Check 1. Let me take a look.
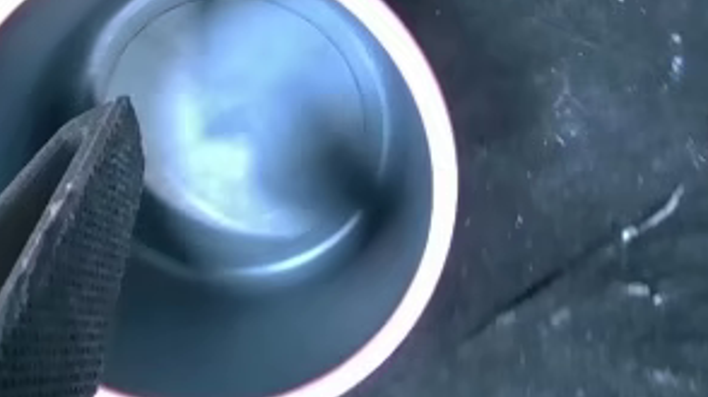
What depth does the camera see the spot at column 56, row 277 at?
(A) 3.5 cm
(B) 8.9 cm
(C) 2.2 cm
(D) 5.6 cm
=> (B)
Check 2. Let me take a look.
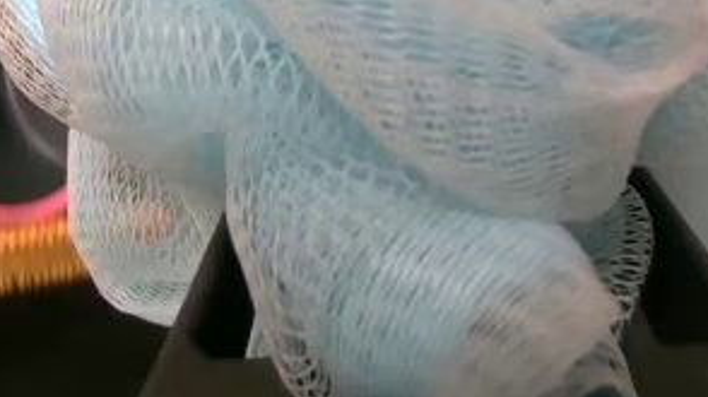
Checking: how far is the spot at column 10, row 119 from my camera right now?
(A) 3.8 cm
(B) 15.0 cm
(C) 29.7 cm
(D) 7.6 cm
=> (C)
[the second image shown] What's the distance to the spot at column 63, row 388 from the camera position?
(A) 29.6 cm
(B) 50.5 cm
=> (A)
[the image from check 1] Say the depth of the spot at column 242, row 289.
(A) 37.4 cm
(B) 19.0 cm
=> (B)
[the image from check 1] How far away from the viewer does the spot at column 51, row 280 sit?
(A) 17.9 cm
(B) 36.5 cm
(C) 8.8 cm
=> (C)
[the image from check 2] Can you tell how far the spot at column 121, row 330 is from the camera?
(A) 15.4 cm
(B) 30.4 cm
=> (B)
